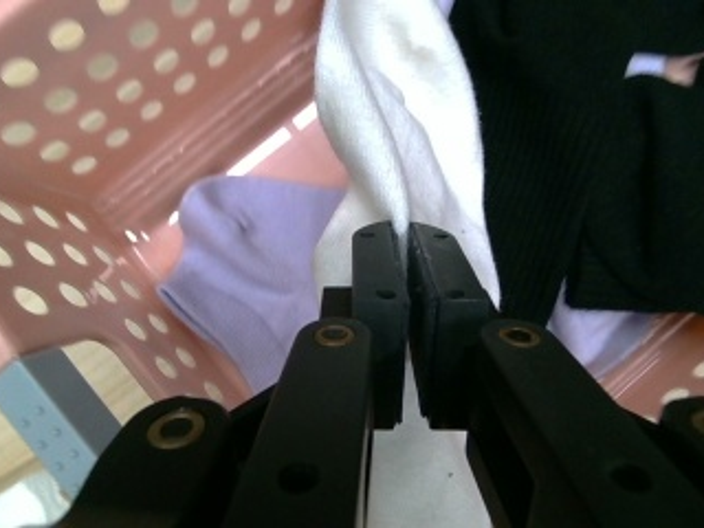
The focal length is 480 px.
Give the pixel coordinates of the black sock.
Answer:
(661, 166)

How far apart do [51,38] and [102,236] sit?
0.242 ft

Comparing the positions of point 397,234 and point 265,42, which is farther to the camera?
point 265,42

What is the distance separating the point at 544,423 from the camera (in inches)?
2.24

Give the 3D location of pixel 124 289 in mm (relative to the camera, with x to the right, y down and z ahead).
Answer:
(-77, 9, 164)

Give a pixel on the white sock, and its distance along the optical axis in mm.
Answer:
[392,122], 125 mm

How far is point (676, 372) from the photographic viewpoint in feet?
0.557

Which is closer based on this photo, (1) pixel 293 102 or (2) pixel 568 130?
(2) pixel 568 130

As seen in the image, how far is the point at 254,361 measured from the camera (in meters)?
0.177

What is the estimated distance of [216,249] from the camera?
177 millimetres

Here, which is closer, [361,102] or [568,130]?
[361,102]

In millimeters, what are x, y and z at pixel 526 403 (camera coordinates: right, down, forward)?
(22, 18, 60)

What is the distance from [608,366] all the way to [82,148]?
0.665ft

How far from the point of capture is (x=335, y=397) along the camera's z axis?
0.062 metres

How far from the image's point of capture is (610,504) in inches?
1.82

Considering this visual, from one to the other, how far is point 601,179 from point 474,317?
111mm

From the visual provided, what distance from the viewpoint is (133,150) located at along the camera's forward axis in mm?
178

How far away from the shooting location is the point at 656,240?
0.158m

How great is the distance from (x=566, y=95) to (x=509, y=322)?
114mm

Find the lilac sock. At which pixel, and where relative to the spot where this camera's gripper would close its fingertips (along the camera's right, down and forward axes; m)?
(254, 273), offset (-0.050, 0.002, 0.069)
